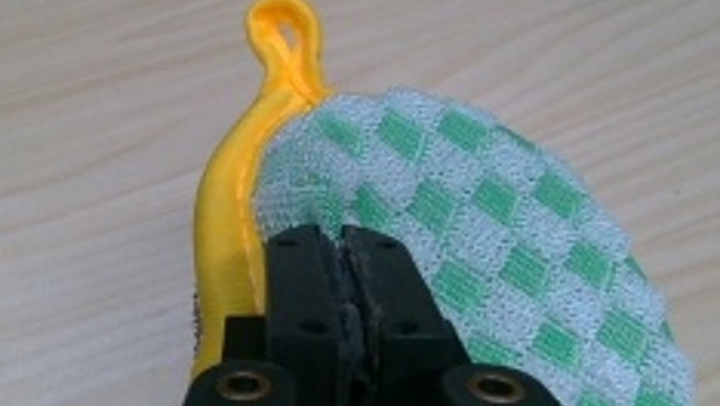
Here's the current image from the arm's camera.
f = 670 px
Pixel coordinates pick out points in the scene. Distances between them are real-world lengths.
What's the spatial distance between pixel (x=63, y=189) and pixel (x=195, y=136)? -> approx. 0.050 m
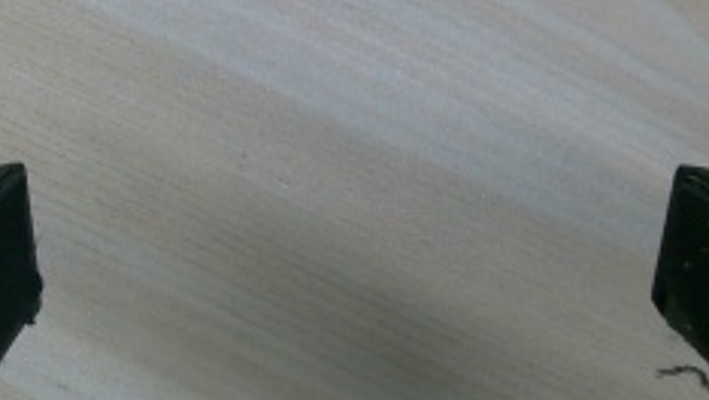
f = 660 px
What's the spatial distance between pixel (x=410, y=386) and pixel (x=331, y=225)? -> approx. 0.037 m
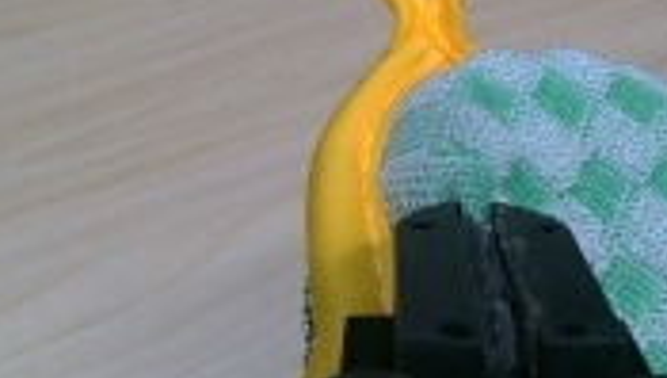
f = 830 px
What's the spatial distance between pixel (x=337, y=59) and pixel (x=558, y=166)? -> approx. 0.183 m
